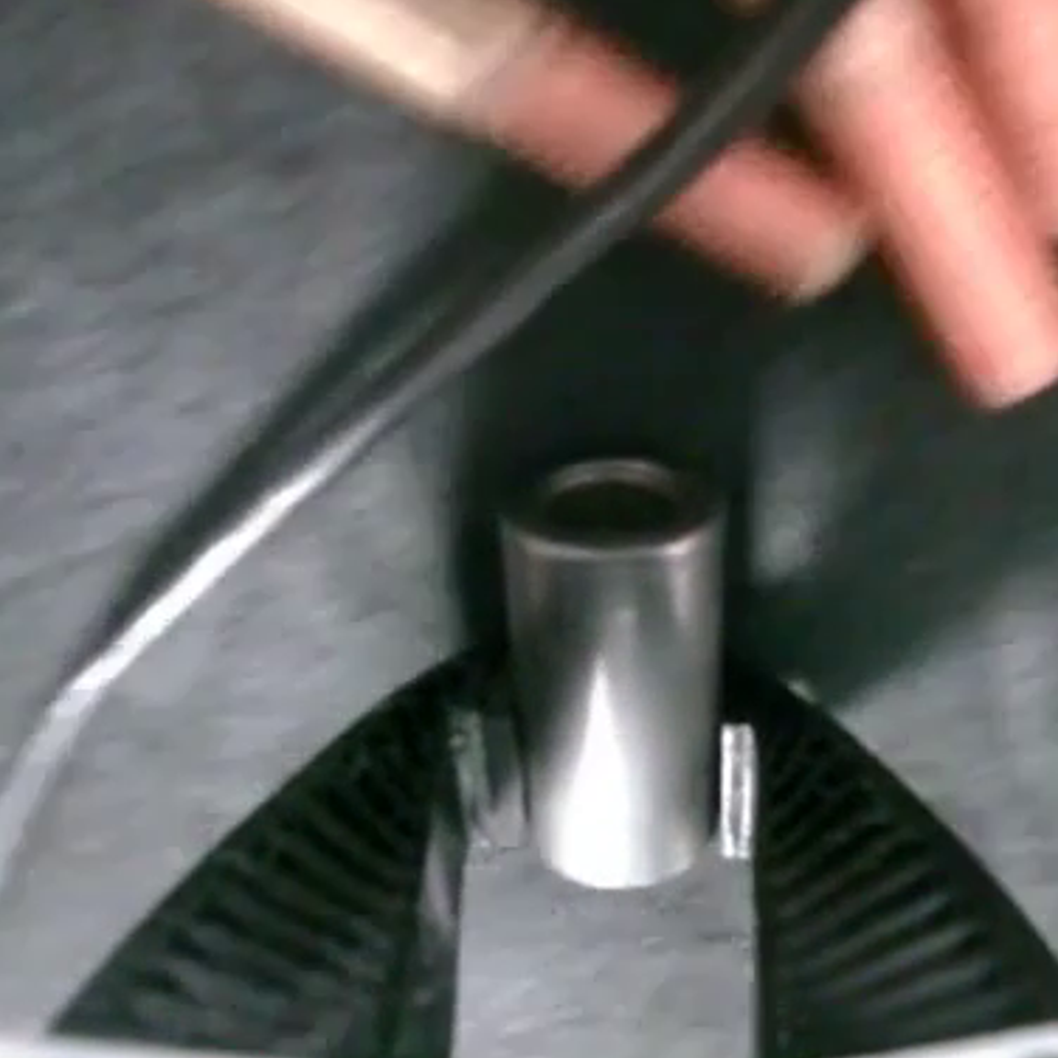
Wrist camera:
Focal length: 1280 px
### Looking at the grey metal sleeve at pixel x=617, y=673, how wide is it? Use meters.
about 0.019 m

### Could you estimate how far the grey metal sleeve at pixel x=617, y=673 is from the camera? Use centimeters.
about 11.0 cm

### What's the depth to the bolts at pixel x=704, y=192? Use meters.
about 0.104 m

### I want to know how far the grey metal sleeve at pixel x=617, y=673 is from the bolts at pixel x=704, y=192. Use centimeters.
about 4.1 cm

